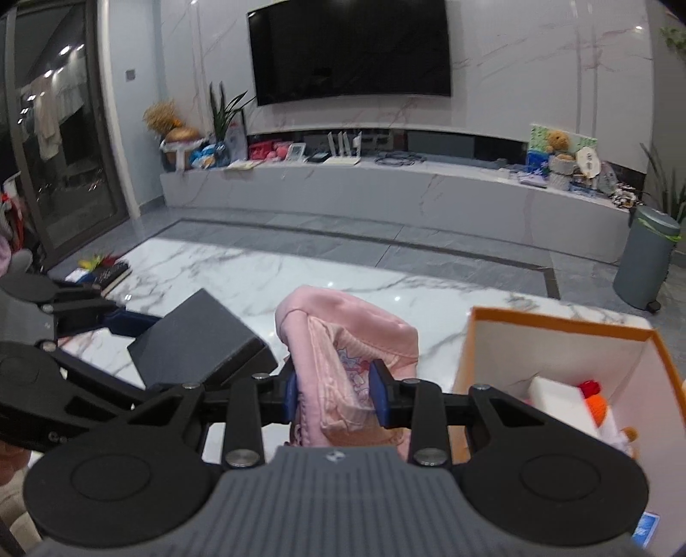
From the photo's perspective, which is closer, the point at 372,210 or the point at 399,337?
the point at 399,337

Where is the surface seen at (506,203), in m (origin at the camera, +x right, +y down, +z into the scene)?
(0.786, -0.409, 1.328)

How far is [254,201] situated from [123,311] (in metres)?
1.93

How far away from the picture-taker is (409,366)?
144 mm

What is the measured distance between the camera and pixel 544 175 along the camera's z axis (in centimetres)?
132.6

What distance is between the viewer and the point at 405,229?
62.50 inches

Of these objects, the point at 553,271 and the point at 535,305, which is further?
the point at 553,271

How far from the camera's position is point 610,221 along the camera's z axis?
1.09 metres

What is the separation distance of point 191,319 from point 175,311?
0.02 metres

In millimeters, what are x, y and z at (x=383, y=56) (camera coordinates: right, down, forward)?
(226, -1182, 1300)

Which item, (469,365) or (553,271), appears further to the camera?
(553,271)

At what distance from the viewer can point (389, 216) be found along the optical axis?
5.375 ft

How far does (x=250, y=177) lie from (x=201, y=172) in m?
0.46

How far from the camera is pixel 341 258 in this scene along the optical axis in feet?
4.58

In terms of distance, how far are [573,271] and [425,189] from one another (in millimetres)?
815

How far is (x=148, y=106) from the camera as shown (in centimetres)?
202.0

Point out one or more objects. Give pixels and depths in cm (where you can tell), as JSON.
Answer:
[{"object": "pink pouch", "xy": [343, 343], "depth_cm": 12.6}, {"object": "orange-rimmed box", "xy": [558, 326], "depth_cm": 23.2}, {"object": "grey bin", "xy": [648, 257]}]

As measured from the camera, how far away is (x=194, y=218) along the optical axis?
2.04 metres
